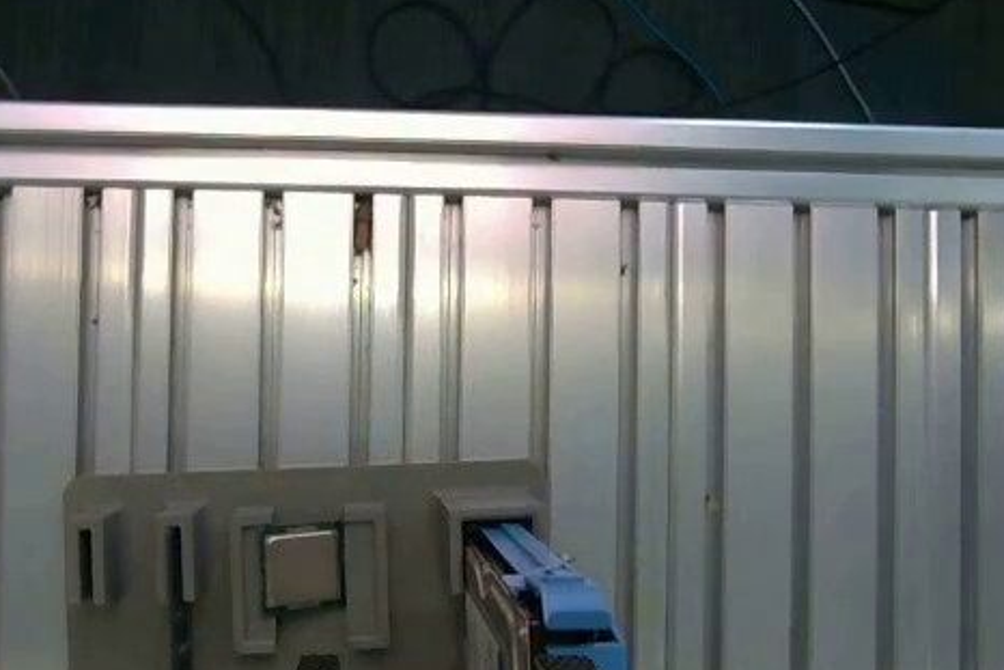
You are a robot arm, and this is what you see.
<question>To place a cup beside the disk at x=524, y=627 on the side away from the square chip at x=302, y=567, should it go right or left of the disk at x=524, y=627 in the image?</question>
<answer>right</answer>
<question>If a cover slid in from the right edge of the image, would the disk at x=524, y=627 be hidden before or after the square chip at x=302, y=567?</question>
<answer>before</answer>
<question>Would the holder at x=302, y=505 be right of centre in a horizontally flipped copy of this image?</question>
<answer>yes</answer>
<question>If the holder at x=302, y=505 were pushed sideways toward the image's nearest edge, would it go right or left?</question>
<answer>left</answer>
